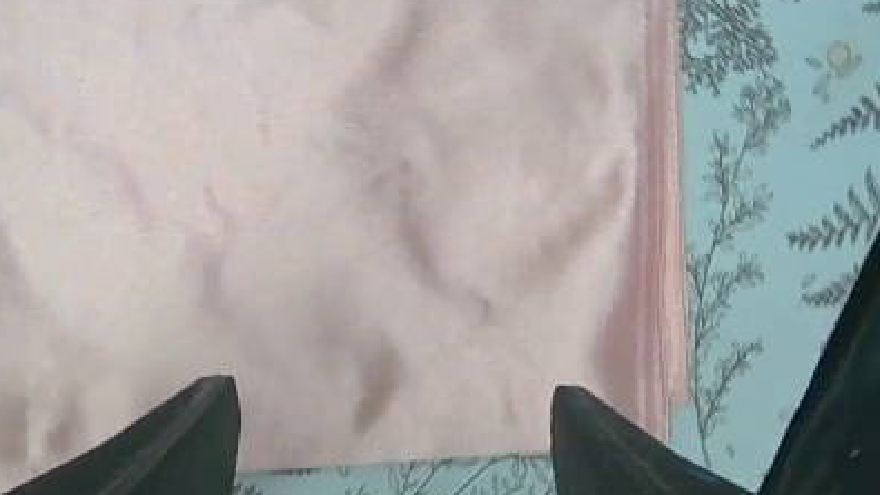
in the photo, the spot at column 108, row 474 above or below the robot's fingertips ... Below.
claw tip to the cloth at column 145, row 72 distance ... 4.8 in.
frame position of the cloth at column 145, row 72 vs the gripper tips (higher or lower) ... Higher.
